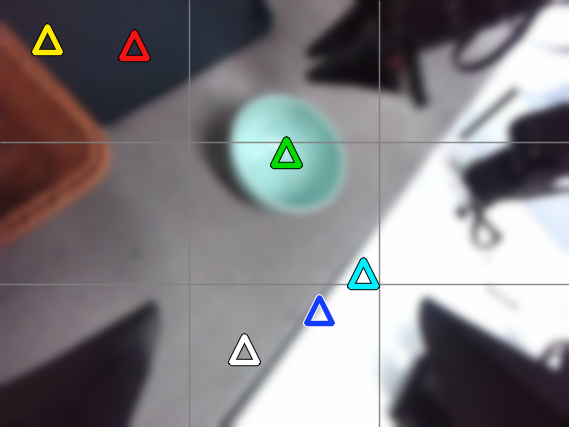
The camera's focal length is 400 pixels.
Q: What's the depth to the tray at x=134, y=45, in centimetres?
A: 40 centimetres
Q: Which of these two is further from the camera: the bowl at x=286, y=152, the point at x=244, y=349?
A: the bowl at x=286, y=152
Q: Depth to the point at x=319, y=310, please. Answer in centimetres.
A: 41 centimetres
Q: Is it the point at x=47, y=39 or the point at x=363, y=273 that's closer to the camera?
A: the point at x=47, y=39
